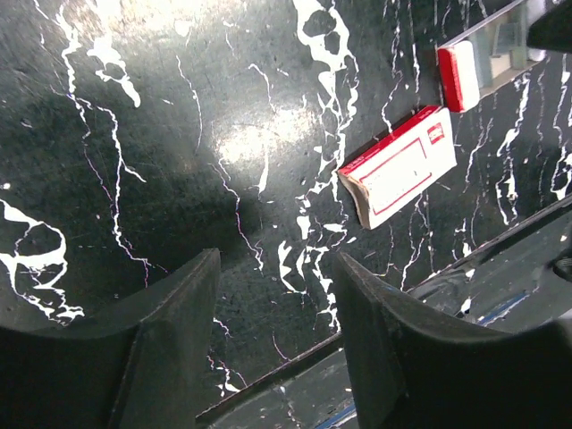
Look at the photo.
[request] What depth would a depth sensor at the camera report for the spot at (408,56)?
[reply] The camera is 18.4cm from the spot at (408,56).
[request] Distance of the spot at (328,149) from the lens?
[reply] I'd estimate 18.4cm.
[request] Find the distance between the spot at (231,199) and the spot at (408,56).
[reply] About 12.1cm apart.
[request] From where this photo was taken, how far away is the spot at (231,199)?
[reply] The depth is 17.2cm.
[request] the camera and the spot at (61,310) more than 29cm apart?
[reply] no
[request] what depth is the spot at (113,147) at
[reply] That's 14.4cm.
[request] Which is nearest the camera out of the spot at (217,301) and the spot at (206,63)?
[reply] Closer: the spot at (206,63)
